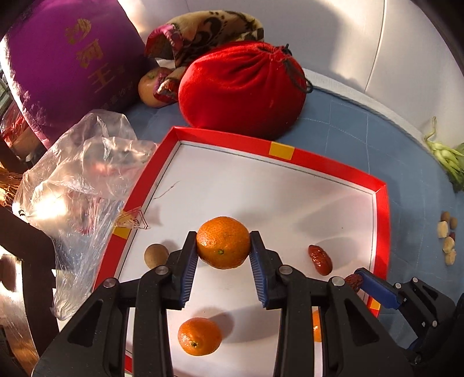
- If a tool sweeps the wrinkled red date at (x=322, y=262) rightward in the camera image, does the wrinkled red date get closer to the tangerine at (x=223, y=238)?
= no
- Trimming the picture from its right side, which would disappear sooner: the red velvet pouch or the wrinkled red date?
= the wrinkled red date
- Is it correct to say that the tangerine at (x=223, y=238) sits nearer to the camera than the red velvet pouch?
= yes
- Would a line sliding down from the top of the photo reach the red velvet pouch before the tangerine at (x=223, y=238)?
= yes
